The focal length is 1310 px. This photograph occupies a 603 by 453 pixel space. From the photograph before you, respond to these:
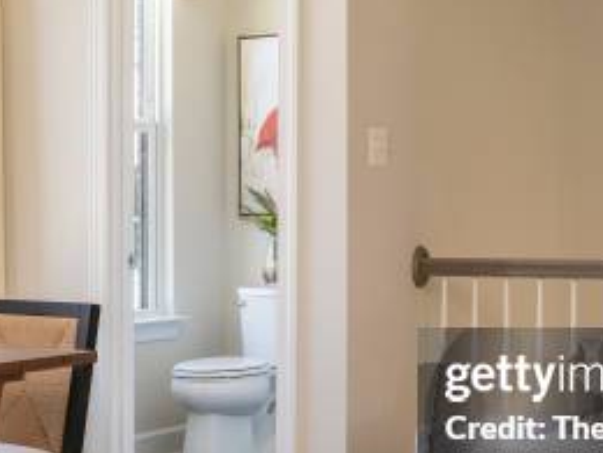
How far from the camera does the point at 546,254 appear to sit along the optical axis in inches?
213

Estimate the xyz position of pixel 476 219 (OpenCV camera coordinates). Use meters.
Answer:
(0.64, -0.03, 4.83)

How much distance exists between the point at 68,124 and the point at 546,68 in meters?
1.97

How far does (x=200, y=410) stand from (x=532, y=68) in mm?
1953

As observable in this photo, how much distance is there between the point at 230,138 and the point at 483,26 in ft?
5.89

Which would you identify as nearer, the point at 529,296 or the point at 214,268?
the point at 529,296

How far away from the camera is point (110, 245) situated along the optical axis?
15.5 feet

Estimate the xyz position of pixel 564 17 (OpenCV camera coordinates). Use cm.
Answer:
(110, -87, 548)

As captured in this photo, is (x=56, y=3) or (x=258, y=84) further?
(x=258, y=84)

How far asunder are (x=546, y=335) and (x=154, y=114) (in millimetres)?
2378

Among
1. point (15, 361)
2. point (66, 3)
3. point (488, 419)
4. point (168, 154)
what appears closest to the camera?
point (15, 361)

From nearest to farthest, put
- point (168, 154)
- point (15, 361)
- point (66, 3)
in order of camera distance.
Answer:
point (15, 361) < point (66, 3) < point (168, 154)

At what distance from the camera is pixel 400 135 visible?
438 centimetres

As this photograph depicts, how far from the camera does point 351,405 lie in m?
4.16

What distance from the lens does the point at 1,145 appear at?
195 inches

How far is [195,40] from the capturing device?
6.21m

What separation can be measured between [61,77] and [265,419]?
6.08 feet

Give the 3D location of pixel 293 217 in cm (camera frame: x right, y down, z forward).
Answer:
(-3, -3, 421)

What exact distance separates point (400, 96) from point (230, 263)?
2.15 meters

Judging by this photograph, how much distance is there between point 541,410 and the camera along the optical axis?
387 cm

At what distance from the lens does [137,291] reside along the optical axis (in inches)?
237

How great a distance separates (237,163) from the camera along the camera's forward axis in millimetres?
6305
